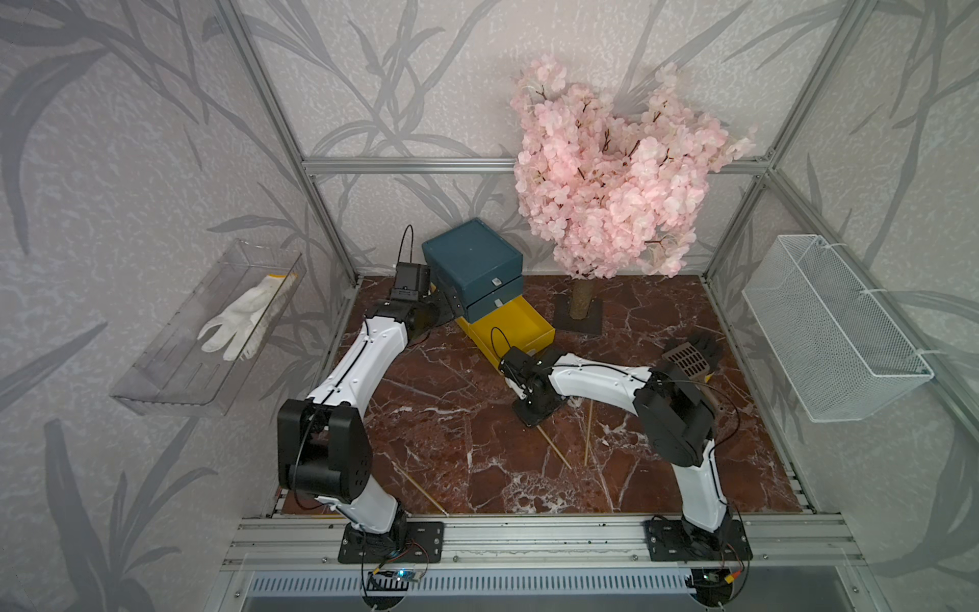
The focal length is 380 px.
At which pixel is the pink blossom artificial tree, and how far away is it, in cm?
(613, 198), 63.6 cm
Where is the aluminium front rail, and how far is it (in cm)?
(255, 543), 76.3 cm
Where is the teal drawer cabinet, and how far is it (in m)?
(487, 268), 0.935 m
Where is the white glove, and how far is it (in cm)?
(242, 327), 68.6 cm
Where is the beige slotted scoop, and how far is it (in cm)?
(688, 363), 98.0 cm
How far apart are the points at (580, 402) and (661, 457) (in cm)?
40.5
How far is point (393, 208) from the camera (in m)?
1.080
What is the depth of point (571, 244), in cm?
77.4
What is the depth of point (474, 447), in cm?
87.6
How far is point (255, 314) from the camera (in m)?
0.663
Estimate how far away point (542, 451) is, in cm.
87.0
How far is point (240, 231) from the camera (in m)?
0.783
